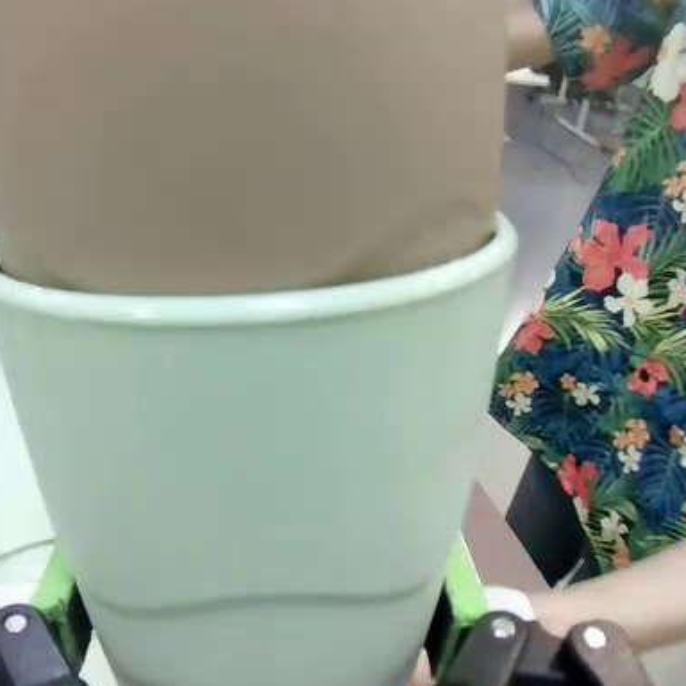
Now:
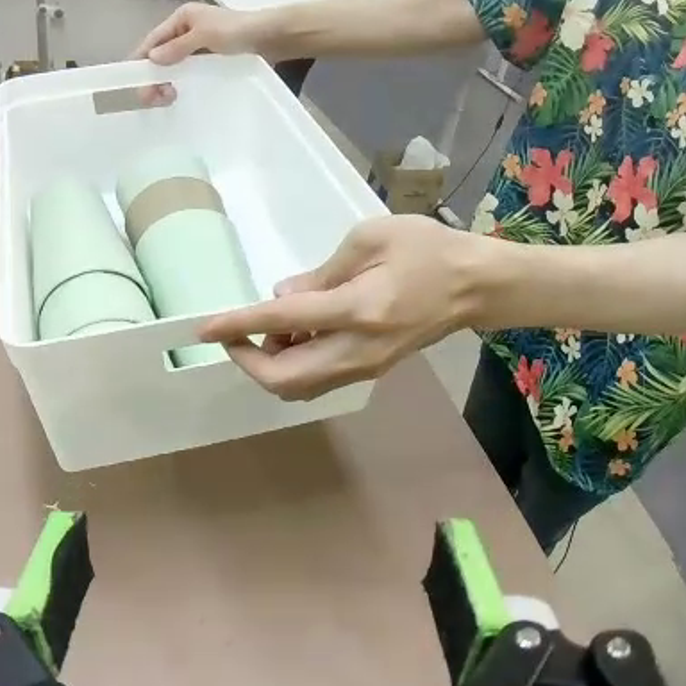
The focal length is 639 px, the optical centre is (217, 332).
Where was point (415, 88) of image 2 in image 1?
hidden
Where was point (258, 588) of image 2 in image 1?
out of view
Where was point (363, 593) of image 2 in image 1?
out of view
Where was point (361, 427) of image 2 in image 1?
hidden
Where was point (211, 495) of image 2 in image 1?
out of view
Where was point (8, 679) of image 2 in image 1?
on the gripper
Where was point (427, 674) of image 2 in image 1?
out of view
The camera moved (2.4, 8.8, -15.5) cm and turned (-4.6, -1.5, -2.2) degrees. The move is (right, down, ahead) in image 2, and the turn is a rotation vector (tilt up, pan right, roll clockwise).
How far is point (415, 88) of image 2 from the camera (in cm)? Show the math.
In image 1: hidden, so can't triangulate
Depth by eye ≈ 305.8 cm
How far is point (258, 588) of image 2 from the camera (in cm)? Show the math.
In image 1: out of view, so can't triangulate
Depth by eye ≈ 49.5 cm
